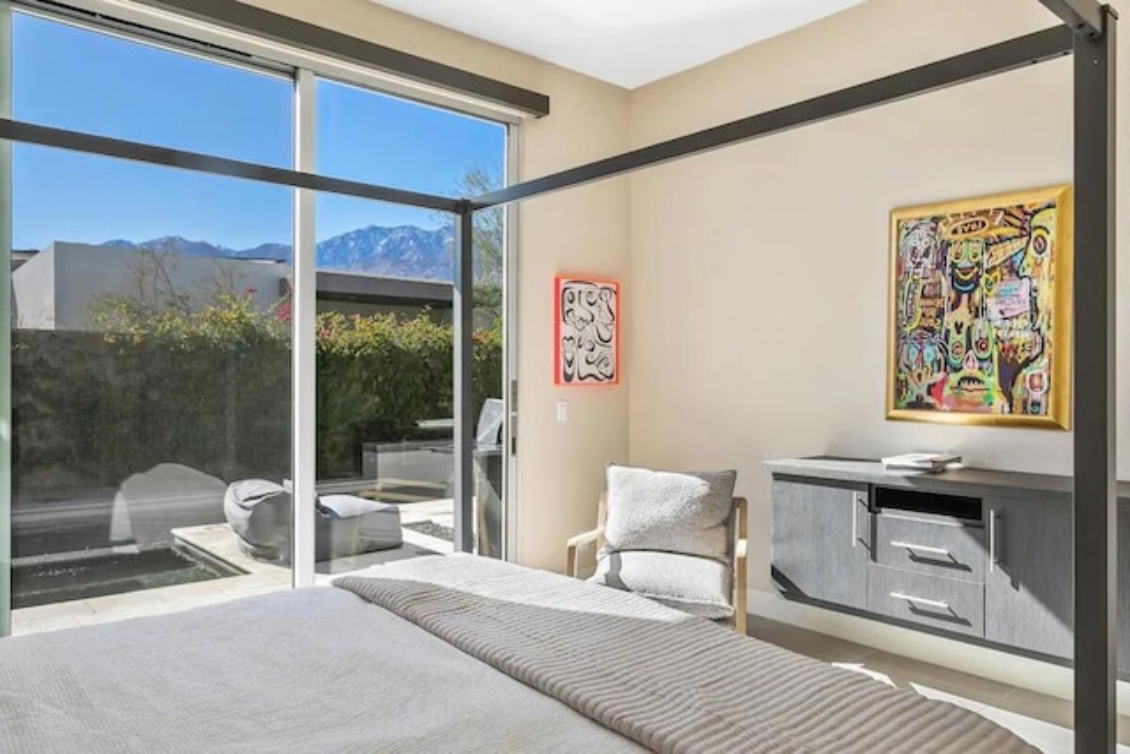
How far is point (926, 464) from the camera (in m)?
3.375
